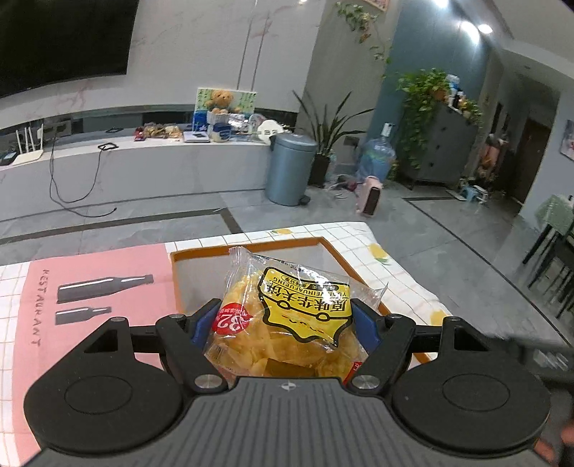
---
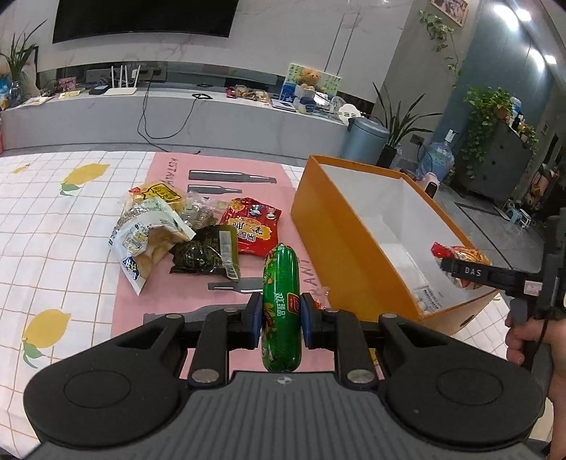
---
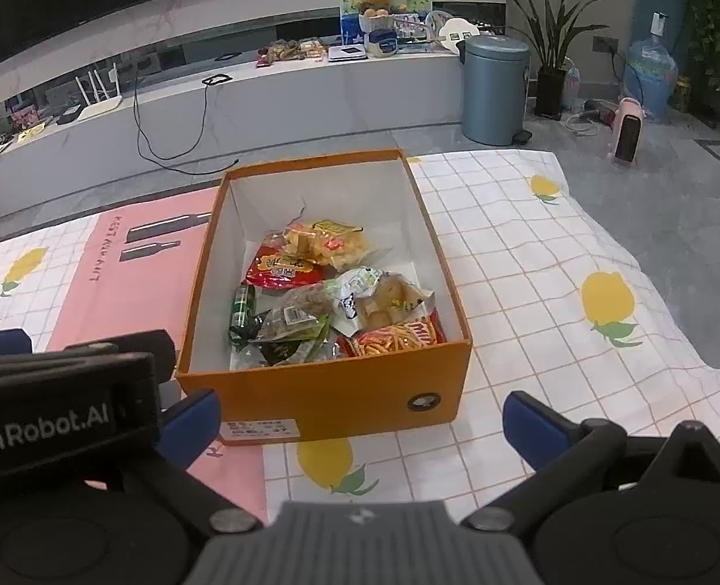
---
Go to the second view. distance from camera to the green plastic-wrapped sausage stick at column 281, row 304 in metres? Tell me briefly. Around 0.13 metres.
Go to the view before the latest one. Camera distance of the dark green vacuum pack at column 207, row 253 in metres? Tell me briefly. About 0.31 metres from the camera.
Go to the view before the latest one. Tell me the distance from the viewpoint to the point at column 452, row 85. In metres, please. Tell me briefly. Roughly 1.72 metres.
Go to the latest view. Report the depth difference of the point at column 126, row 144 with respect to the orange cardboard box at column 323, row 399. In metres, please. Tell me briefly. By about 1.17 metres.
